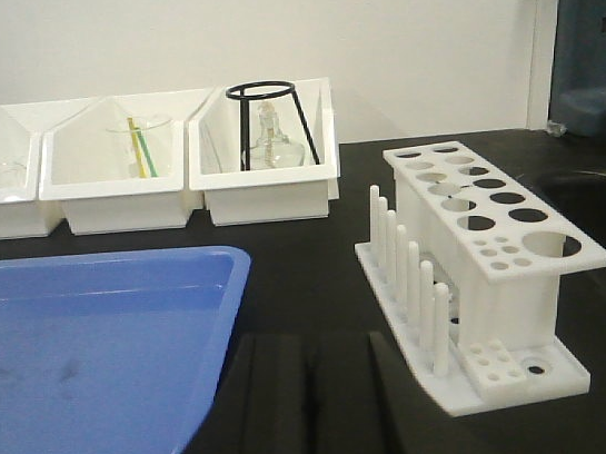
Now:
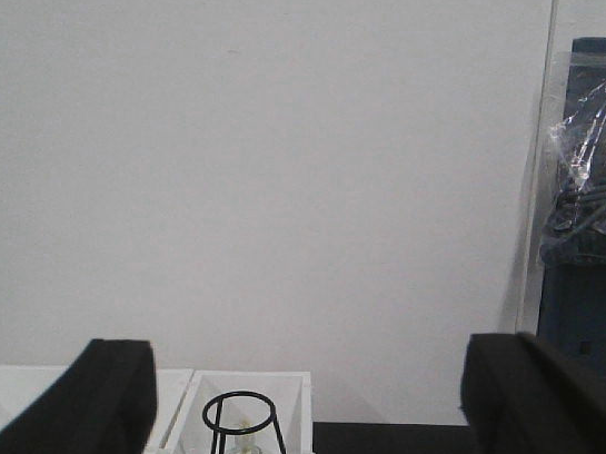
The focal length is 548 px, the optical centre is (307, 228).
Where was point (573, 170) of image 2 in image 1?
out of view
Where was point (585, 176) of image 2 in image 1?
out of view
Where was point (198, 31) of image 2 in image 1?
out of view
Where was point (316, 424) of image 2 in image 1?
[339, 146]
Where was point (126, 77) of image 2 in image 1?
out of view
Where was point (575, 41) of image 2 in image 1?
out of view
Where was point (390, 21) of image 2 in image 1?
out of view
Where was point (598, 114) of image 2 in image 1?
out of view
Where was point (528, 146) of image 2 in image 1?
out of view
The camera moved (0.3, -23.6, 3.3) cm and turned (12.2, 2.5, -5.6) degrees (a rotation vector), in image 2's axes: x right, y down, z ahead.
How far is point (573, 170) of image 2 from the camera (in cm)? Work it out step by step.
Same point in image 1: out of view, so can't triangulate
Estimated depth ≈ 67.4 cm
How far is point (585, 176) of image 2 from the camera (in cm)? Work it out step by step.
Same point in image 1: out of view, so can't triangulate
Estimated depth ≈ 66.8 cm
